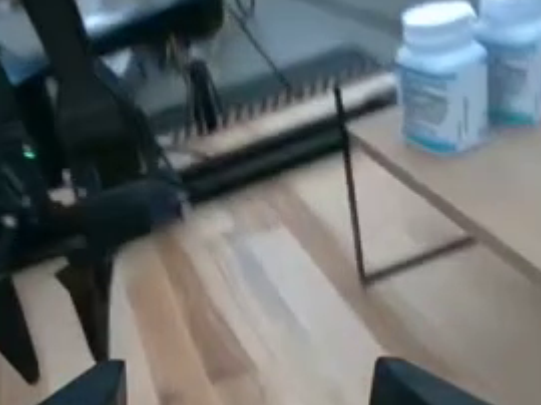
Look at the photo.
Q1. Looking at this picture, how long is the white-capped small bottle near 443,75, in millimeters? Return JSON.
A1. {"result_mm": 89}

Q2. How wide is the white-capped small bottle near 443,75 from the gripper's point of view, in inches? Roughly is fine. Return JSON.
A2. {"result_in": 2}

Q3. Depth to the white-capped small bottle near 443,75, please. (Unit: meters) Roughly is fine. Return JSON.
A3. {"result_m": 0.38}

